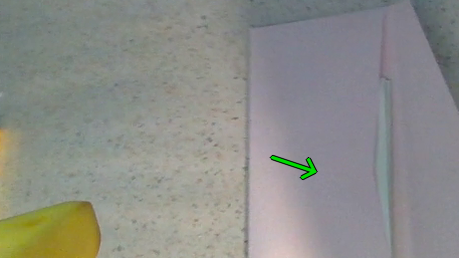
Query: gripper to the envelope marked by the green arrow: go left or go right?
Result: right
